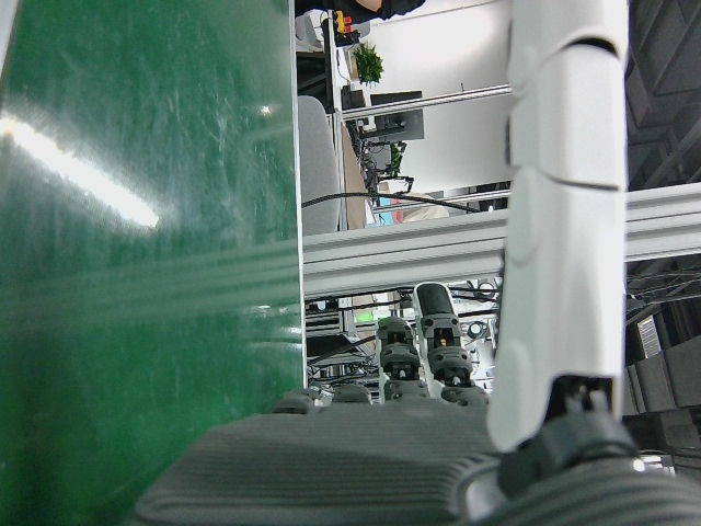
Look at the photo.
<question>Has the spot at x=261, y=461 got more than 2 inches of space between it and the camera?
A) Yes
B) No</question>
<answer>A) Yes</answer>
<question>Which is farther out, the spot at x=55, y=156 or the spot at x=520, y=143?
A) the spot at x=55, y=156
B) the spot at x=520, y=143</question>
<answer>A) the spot at x=55, y=156</answer>
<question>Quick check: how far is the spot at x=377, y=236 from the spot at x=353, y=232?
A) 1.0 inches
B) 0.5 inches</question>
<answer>A) 1.0 inches</answer>
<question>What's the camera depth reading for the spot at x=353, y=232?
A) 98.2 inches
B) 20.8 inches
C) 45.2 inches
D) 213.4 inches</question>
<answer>B) 20.8 inches</answer>
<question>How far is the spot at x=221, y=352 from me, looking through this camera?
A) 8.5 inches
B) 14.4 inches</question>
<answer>A) 8.5 inches</answer>
